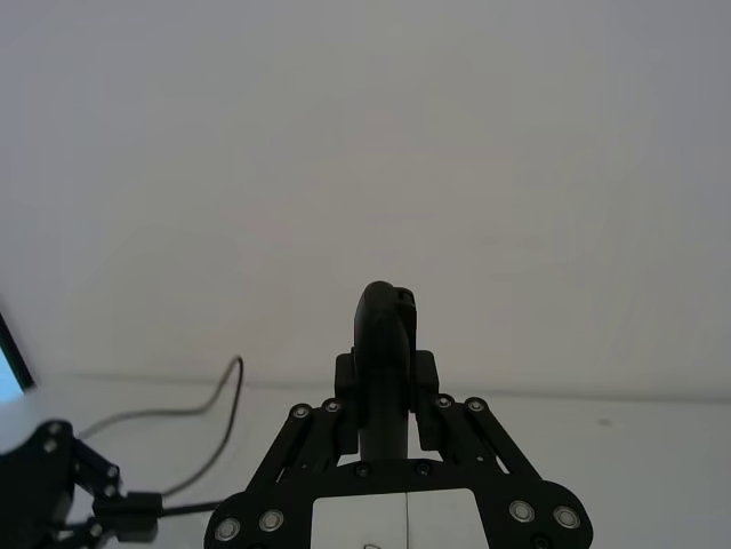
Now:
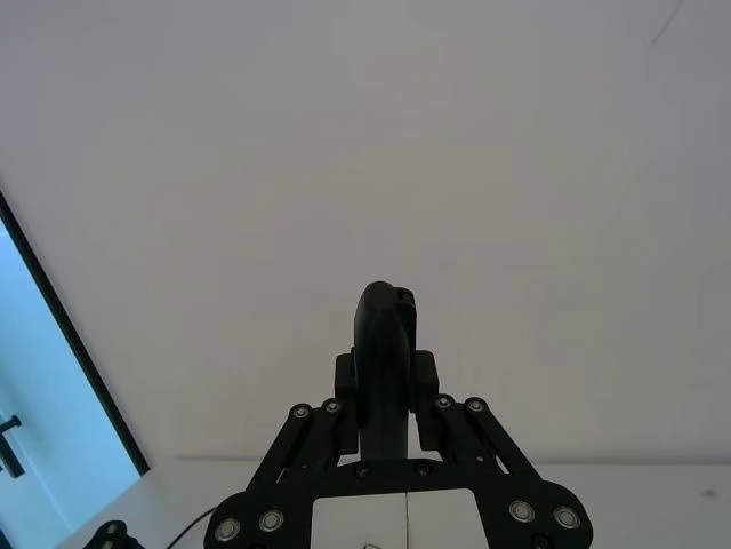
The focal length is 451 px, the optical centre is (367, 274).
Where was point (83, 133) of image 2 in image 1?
out of view
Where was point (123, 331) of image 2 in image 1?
[19, 224]
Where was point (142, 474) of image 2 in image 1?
[24, 389]
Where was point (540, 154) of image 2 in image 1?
[511, 85]
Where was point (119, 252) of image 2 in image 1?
[22, 128]
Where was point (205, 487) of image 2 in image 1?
[103, 402]
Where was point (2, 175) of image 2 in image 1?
out of view
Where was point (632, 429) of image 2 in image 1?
[544, 367]
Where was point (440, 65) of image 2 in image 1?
out of view
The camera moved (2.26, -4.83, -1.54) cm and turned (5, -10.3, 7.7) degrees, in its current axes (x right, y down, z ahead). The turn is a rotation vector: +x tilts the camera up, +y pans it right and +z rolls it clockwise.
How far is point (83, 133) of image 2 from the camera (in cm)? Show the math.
Same point in image 1: out of view, so can't triangulate
Depth by eye ~ 61.0 cm
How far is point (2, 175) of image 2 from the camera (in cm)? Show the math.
Same point in image 1: out of view, so can't triangulate
Depth by eye ~ 71.2 cm
